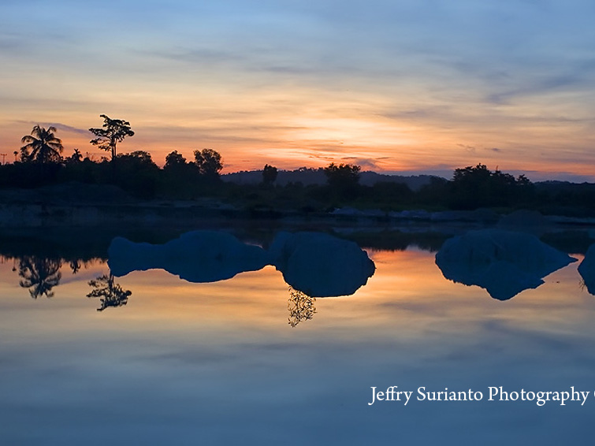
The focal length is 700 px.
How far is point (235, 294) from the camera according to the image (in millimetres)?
12846

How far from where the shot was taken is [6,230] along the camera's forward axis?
3072 cm

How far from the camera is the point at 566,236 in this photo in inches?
1391

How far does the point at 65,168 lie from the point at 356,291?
49.7m

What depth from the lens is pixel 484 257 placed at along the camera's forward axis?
1802 cm

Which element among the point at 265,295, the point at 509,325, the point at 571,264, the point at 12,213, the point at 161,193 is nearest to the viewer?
the point at 509,325

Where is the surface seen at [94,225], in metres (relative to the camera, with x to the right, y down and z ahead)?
(-10.43, 0.14, 36.31)

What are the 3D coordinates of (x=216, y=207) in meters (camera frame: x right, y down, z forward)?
(-6.26, -1.18, 54.24)

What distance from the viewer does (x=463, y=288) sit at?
14378 millimetres

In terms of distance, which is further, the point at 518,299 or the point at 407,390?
the point at 518,299

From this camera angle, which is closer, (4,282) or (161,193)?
(4,282)

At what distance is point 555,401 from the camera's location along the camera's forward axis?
6.39m

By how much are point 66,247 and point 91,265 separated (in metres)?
5.65

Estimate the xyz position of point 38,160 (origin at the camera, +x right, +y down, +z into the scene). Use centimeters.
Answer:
(-2110, -510, 5740)

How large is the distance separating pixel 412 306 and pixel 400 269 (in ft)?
20.5

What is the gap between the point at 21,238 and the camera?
26228 mm

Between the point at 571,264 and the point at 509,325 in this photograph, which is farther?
the point at 571,264

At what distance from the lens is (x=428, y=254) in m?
22.6

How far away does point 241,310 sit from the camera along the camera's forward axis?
36.3 feet

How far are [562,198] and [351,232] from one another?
33.2 metres

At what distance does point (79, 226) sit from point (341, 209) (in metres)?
24.5

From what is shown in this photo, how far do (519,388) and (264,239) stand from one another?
2055 cm

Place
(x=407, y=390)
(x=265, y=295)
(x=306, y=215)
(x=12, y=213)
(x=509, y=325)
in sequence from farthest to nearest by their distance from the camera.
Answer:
1. (x=306, y=215)
2. (x=12, y=213)
3. (x=265, y=295)
4. (x=509, y=325)
5. (x=407, y=390)
